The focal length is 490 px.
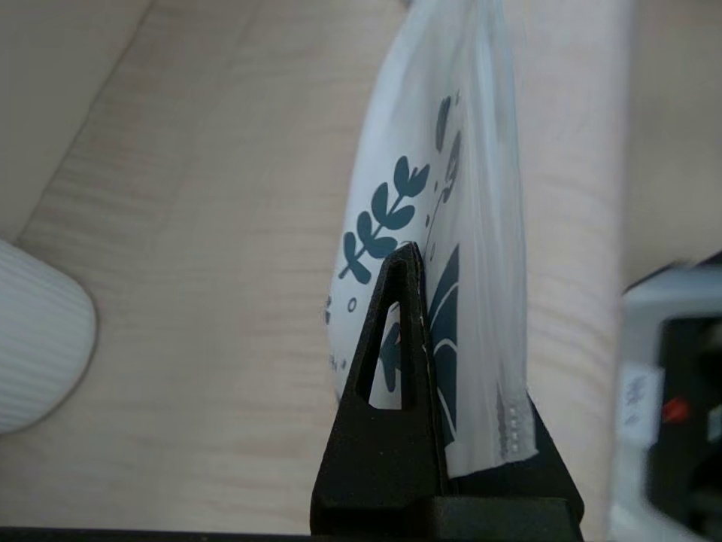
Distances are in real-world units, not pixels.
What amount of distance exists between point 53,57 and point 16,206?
10.6 cm

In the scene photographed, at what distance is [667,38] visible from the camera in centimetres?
120.3

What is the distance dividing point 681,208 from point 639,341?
493 millimetres

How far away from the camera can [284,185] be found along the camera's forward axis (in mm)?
289

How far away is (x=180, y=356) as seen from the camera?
257mm

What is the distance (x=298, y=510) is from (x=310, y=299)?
99 mm

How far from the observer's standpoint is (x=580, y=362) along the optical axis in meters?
0.21

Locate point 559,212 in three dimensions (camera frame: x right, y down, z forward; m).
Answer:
(0.099, -0.029, 0.240)

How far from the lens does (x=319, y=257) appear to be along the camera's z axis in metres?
0.26

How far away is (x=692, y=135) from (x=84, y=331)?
126.6 centimetres

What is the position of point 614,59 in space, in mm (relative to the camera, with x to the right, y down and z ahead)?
(146, -122, 276)

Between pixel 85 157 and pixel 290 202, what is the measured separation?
16.7cm

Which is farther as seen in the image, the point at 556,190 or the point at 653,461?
the point at 653,461

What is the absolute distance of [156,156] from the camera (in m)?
0.33

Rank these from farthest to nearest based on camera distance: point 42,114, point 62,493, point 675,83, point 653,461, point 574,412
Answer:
point 675,83 → point 653,461 → point 42,114 → point 62,493 → point 574,412

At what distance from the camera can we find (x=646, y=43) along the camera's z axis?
1.21 metres

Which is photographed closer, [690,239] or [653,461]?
[653,461]

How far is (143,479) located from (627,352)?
2.194ft

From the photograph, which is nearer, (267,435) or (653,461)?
(267,435)

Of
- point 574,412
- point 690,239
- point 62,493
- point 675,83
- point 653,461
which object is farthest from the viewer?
point 675,83

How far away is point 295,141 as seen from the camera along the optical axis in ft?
0.99

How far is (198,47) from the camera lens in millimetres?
363

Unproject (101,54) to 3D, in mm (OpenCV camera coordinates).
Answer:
(-194, -161, 370)
